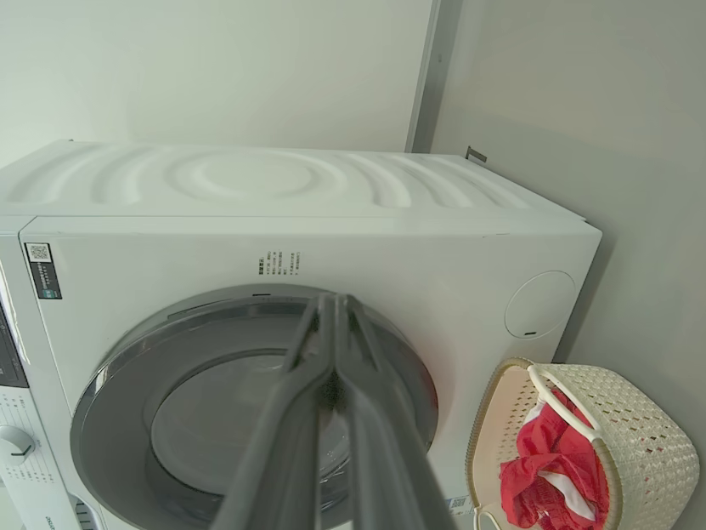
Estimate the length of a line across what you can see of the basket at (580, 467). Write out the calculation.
Real size ≈ 28.3 cm
Opposite edges: (466, 467), (698, 467)
Size in the image = 698 - 466 = 232 px
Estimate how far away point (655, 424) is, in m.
0.430
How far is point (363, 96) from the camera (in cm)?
91.6
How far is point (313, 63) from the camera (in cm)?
86.9
